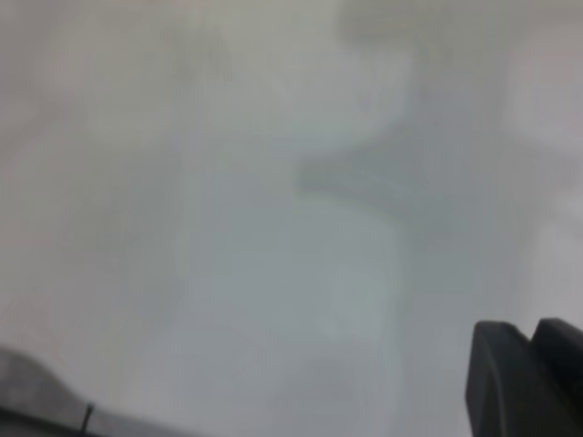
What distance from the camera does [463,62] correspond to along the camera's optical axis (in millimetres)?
300

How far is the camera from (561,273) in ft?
1.090

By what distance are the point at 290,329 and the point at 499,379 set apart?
26.0cm

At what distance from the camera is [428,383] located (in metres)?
0.358

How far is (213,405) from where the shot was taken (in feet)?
1.213

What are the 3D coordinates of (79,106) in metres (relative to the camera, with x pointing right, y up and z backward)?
(-0.116, 0.062, -0.318)

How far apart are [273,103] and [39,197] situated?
147 millimetres

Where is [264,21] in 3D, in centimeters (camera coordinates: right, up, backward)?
(-1.4, 10.2, -29.9)

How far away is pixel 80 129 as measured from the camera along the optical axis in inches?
12.66

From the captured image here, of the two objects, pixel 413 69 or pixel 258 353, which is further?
pixel 258 353

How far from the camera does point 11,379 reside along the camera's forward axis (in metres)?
0.370

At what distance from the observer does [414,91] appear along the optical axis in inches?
12.03

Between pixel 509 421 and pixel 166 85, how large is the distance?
0.878 ft

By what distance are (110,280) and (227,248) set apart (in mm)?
75

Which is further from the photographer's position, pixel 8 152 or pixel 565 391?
pixel 8 152

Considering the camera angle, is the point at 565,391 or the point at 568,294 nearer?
the point at 565,391

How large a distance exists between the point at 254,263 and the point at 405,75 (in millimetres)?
136

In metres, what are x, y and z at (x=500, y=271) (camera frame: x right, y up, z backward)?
(0.120, -0.031, -0.334)

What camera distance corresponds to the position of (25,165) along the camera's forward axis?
0.329m

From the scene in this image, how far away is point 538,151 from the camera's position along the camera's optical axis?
1.023ft

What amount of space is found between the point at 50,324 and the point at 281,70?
0.692 feet

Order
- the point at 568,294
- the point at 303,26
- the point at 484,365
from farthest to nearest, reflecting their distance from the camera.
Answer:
the point at 568,294
the point at 303,26
the point at 484,365

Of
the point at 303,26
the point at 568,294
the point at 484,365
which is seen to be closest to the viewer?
the point at 484,365
